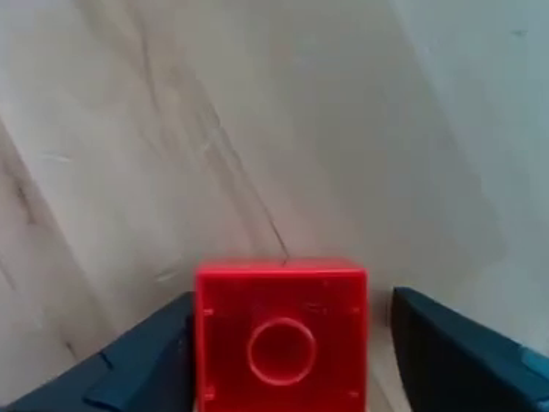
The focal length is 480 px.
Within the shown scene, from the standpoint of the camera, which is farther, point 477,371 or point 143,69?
point 143,69

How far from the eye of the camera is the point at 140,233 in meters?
0.108

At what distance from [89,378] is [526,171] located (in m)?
0.103

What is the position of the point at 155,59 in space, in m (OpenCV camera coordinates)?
(-0.027, -0.033, 0.107)

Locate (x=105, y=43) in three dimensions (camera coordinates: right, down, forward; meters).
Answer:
(-0.038, -0.036, 0.106)

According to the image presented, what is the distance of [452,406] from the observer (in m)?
0.078

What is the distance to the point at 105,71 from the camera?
4.19 inches

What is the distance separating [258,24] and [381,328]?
75 millimetres

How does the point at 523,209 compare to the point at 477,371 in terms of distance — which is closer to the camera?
the point at 477,371

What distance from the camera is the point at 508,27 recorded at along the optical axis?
11.3 cm

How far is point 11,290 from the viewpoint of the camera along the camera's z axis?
0.106 meters

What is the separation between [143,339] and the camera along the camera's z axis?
0.078m

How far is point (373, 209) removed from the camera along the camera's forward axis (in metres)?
0.111

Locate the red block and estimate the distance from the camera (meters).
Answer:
(281, 347), 0.090 meters

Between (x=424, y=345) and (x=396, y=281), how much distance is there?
0.085 ft

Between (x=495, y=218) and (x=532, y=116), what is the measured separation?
0.025m

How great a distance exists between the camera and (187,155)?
10.8 cm
